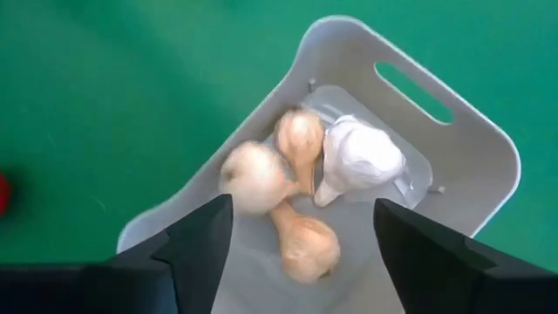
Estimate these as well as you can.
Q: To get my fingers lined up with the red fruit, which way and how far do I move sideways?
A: Left: 0.251 meters
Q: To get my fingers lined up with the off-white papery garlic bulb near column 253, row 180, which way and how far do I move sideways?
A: Left: 0.027 meters
